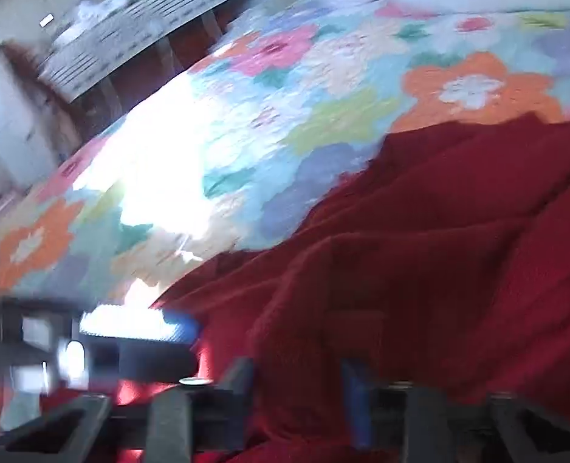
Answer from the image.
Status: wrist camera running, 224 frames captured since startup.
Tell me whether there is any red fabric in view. Yes, there is.
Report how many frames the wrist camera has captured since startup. The wrist camera has captured 224 frames since startup.
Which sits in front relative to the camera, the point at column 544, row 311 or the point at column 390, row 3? From the camera's viewpoint, the closer of the point at column 544, row 311 and the point at column 390, row 3 is the point at column 544, row 311.
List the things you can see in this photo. I can see a crumpled dark red cloth, a colorful flower-patterned fabric, parts of a dark gripper, and a blurry pale object with a brown edge in the top left corner.
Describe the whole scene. A crumpled dark red cloth lies on a light fabric printed with colorful flowers, with a bright patch of light on the left. Blurry dark gripper parts show along the bottom and left edges, and the background at the top left is out of focus.
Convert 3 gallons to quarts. 3 gallons is equal to 12 quarts.
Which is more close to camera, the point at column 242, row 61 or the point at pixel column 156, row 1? Of the point at column 242, row 61 and the point at pixel column 156, row 1, the camera is closer to the point at column 242, row 61.
